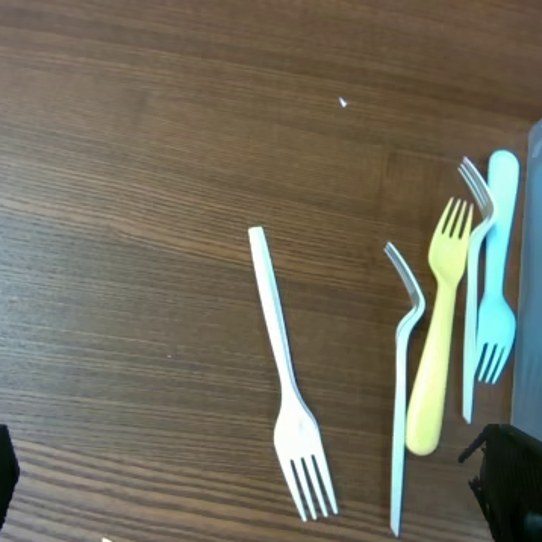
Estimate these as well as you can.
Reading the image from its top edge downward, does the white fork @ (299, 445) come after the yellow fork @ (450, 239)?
Yes.
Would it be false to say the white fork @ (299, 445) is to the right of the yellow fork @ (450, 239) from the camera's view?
Yes.
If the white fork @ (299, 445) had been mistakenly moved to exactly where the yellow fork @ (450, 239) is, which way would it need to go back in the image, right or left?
Left.
